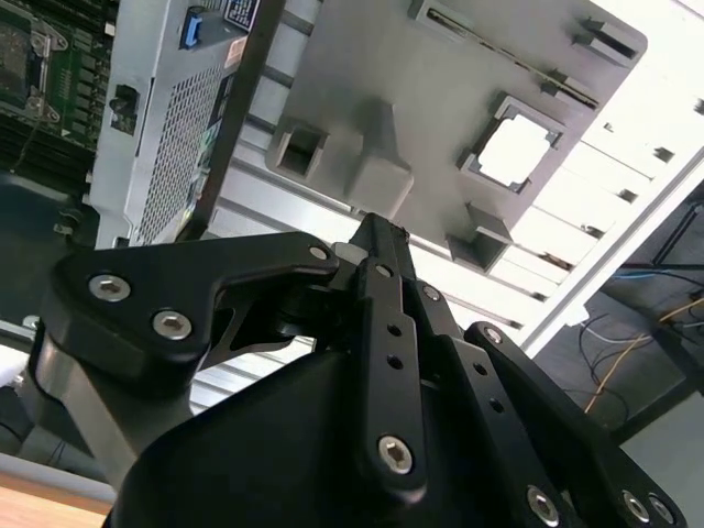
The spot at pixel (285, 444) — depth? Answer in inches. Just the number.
2.6

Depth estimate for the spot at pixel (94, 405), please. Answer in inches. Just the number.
2.6

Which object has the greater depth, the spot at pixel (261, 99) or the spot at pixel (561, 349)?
spot at pixel (561, 349)

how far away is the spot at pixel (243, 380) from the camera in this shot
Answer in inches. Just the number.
19.4

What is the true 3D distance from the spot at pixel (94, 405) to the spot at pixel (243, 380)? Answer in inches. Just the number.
17.6

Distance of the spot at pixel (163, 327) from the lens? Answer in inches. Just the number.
2.8

